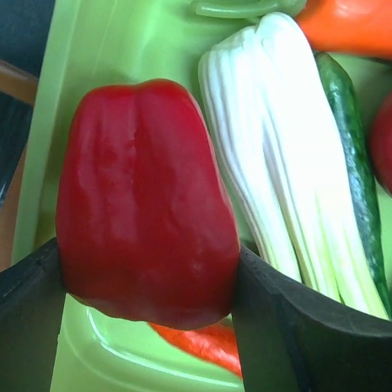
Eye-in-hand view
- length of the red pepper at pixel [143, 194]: 86 millimetres
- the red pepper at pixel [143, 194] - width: 60 millimetres
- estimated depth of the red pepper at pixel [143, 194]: 122 millimetres
